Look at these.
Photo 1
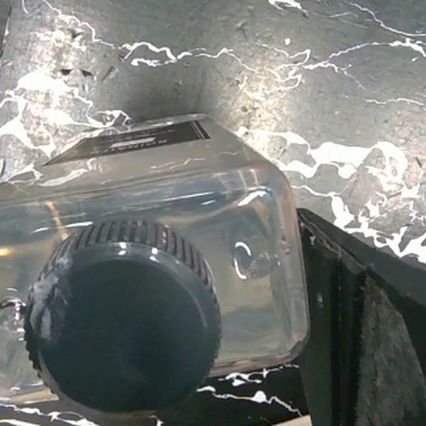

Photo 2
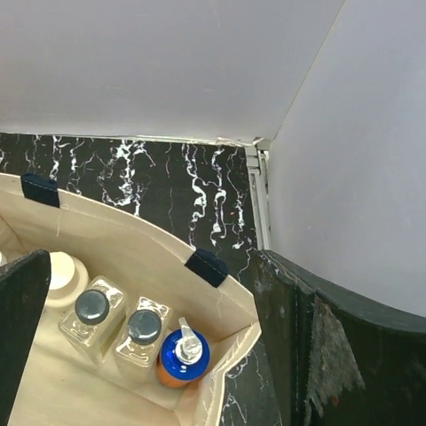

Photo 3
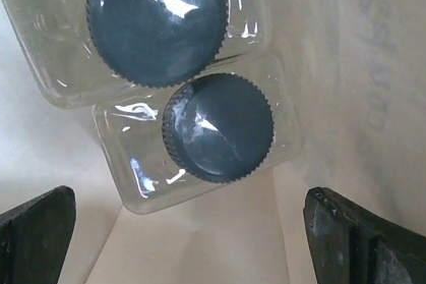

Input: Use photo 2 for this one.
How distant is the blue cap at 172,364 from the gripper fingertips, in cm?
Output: The gap from the gripper tips to the blue cap at 172,364 is around 26.9 centimeters.
